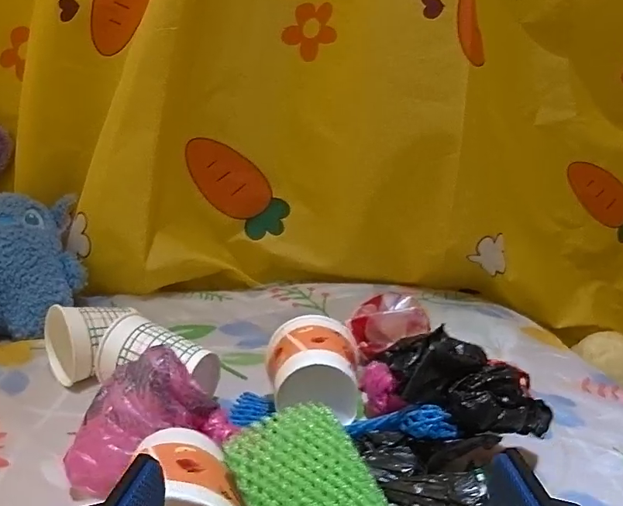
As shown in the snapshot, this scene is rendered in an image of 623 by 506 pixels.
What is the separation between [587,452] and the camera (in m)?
0.254

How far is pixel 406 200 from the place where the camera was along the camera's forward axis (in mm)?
591

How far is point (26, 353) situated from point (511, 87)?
646mm

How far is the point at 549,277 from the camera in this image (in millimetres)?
651

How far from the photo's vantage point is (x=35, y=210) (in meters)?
0.454

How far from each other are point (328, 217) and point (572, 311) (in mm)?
351

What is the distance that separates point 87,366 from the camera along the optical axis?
0.301 metres

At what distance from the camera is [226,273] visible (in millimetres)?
559

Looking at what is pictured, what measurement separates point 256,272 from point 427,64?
33.1 centimetres

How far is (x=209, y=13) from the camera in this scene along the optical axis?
53.7 cm

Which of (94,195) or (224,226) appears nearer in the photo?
(94,195)

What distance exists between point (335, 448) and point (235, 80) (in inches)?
19.95

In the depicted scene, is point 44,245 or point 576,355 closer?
point 576,355

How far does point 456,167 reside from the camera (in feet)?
1.806

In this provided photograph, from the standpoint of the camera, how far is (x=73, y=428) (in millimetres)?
256

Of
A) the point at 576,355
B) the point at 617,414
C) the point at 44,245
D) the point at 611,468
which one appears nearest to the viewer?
the point at 611,468

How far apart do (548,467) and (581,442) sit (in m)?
0.044

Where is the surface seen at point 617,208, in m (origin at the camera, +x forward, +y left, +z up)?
(0.648, -0.490, 0.092)

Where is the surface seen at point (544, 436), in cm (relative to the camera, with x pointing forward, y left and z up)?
(27.3, -15.8, -11.8)

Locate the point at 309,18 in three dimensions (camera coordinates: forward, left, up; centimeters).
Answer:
(55.1, 0.4, 30.1)

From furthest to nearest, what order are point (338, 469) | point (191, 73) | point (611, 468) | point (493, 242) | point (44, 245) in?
point (493, 242), point (191, 73), point (44, 245), point (611, 468), point (338, 469)

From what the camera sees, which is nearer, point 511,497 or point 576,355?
point 511,497

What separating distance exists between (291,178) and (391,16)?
24.7 centimetres
